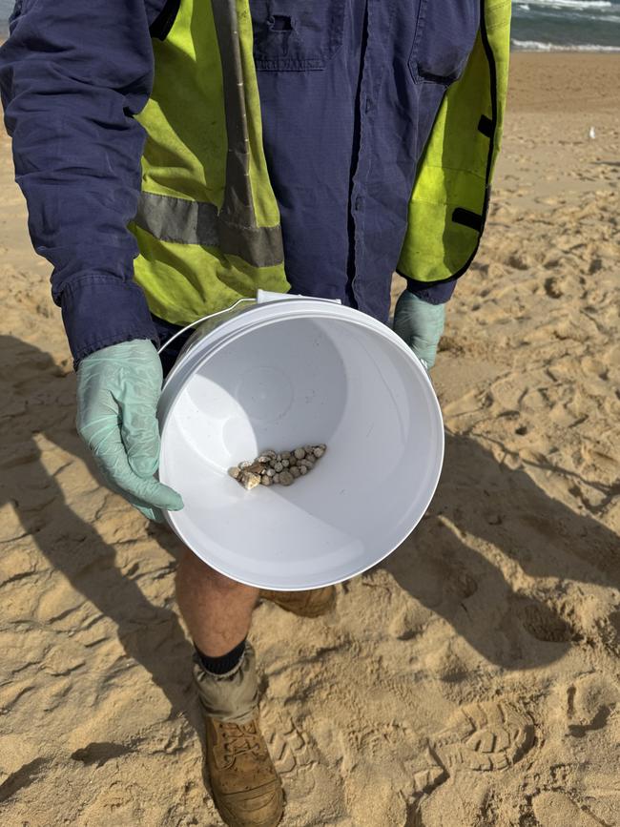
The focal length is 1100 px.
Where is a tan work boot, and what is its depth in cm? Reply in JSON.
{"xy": [303, 601], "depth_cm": 156.4}
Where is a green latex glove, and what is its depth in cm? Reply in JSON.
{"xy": [126, 422], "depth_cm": 107.8}
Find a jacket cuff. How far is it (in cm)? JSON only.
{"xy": [104, 314], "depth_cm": 107.0}
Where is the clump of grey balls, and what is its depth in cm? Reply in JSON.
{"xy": [277, 466], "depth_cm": 133.3}
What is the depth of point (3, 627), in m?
1.525
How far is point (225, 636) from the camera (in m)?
1.337
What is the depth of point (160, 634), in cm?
153.9
